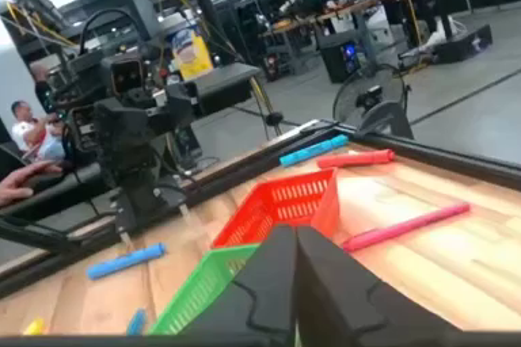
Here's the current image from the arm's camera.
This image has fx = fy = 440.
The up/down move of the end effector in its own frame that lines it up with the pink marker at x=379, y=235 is 16.8 centimeters down.
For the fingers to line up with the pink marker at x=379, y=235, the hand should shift 12.0 centimeters to the right.
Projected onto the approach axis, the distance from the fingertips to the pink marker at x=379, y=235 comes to 30.7 centimeters.
